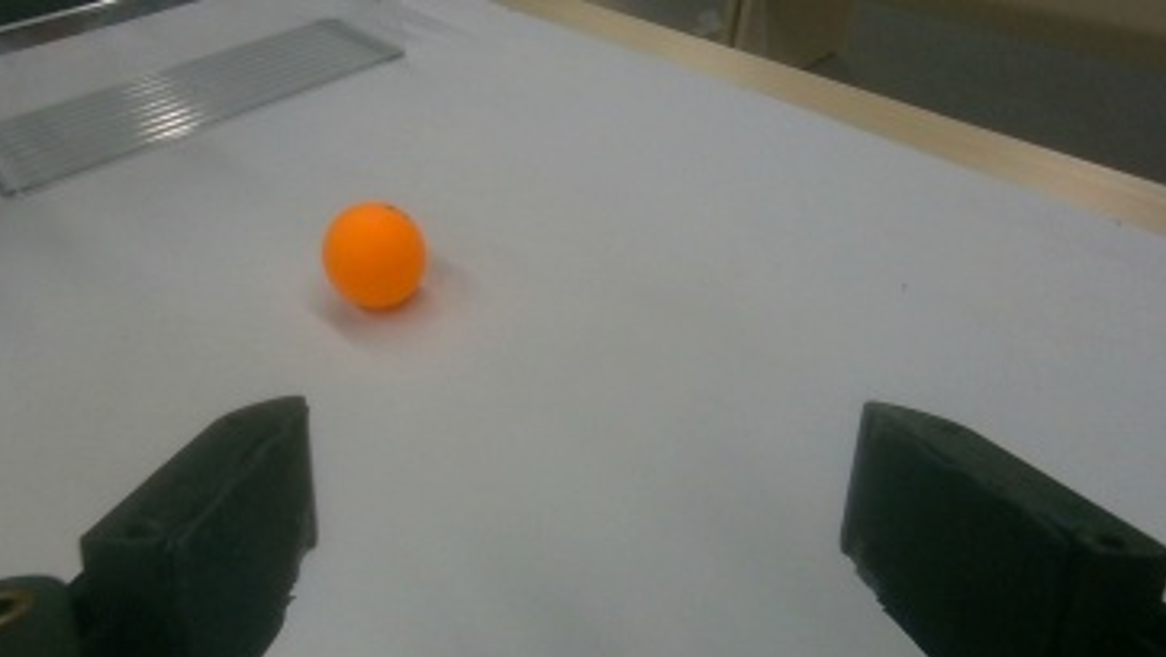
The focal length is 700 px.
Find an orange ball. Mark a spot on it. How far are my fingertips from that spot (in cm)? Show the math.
Where the fingertips would meet: pixel (569, 427), depth ~ 11.2 cm
Orange ball: pixel (375, 243), depth ~ 26.0 cm
Forward = object depth - fingertip depth = 26.0 - 11.2 = 14.8 cm
Right of the fingertips ~ -6.0 cm
Down from the fingertips ~ -6.0 cm
Total distance = sqrt(forward**2 + right**2 + down**2) = sqrt(14.8**2 + (-6.0)**2 + (-6.0)**2) = 17.1 cm
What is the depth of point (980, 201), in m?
0.333
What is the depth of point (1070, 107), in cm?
161.9
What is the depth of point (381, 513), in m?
0.221
